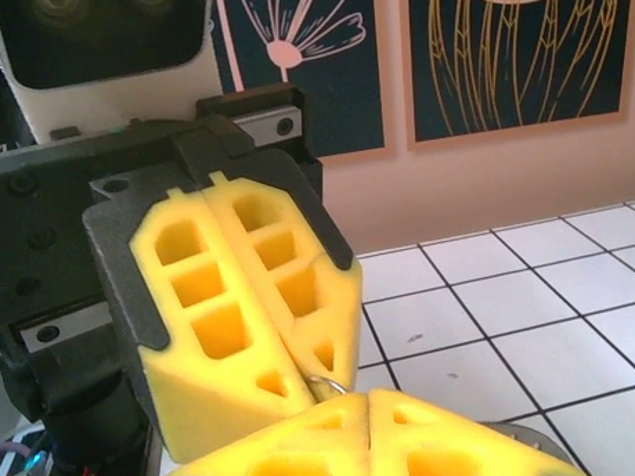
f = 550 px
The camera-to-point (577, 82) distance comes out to 720 millimetres.
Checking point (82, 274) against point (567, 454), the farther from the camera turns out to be point (567, 454).
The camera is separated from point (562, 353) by 480 millimetres.
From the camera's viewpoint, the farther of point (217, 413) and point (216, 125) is point (216, 125).
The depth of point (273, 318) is 113 millimetres.
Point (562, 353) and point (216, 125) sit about 437 millimetres from each other.
